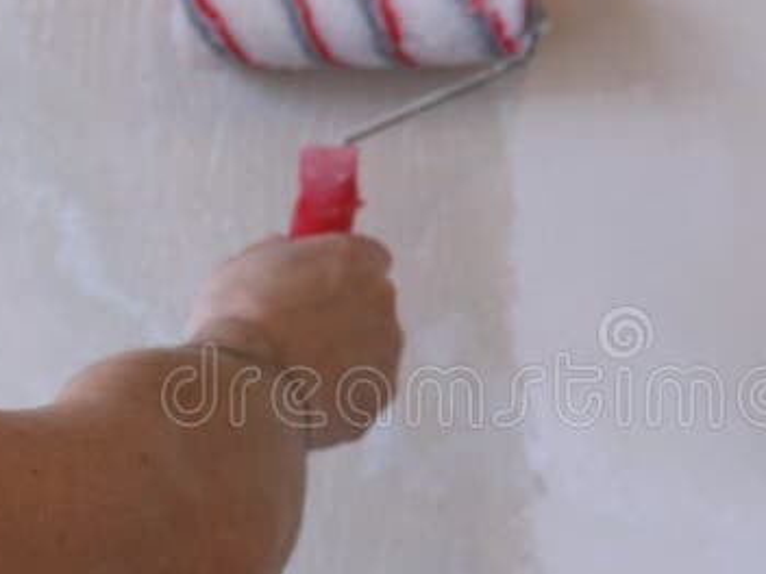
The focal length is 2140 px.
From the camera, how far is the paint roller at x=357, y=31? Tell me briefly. Roughly 47 inches from the viewpoint.
